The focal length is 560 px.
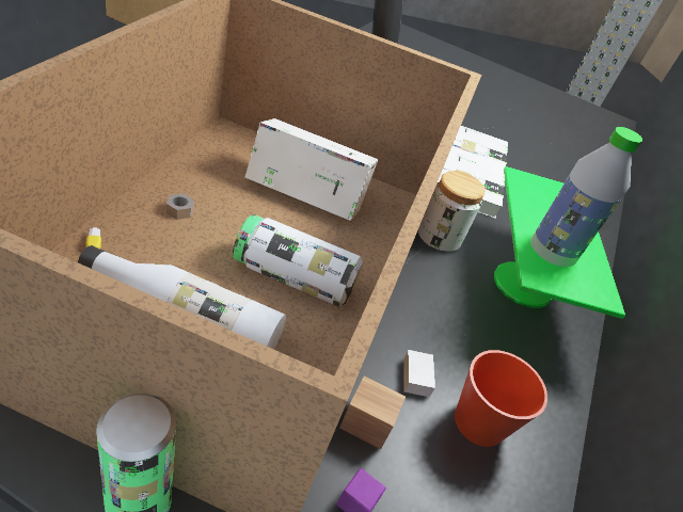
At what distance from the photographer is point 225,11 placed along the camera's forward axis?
838 millimetres

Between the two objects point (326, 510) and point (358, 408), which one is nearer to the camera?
point (326, 510)

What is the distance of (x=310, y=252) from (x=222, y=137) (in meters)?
0.355

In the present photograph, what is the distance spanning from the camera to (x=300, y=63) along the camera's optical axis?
86.1 cm

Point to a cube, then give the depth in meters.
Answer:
[361,493], 0.505 meters

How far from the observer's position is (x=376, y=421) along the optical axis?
552 mm

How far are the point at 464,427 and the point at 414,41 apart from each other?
44.96 inches

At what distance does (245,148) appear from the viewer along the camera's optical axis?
0.913 m

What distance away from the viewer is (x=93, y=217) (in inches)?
28.31

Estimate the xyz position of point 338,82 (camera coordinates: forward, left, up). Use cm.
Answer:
(85.8, 0.4, 26.5)

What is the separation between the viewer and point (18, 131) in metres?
0.538

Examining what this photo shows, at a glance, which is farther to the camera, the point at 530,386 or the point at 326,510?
the point at 530,386

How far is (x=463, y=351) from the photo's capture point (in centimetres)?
70.1

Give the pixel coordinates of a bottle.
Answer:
(586, 200)

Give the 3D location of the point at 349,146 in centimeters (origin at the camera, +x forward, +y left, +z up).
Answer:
(91.7, -1.3, 17.8)

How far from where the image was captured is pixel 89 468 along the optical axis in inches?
19.48

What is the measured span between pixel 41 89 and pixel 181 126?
0.313 meters

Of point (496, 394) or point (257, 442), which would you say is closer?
point (257, 442)

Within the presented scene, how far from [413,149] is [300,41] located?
237 mm

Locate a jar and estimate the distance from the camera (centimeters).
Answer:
(298, 259), 66.5 centimeters
